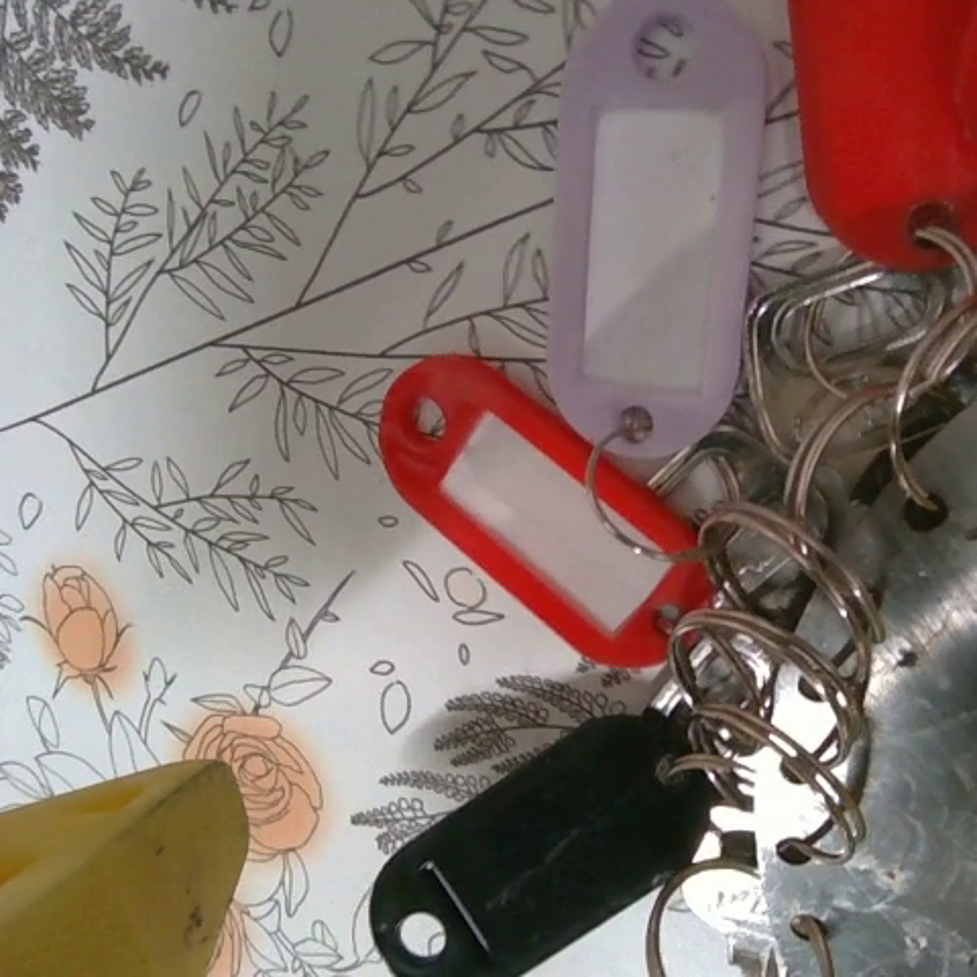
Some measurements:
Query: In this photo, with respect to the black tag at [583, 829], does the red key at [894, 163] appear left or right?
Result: right
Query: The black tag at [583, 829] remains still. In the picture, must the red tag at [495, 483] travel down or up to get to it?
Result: down
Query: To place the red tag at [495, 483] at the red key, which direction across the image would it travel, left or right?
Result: right
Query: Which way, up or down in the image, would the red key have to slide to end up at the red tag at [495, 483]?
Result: down
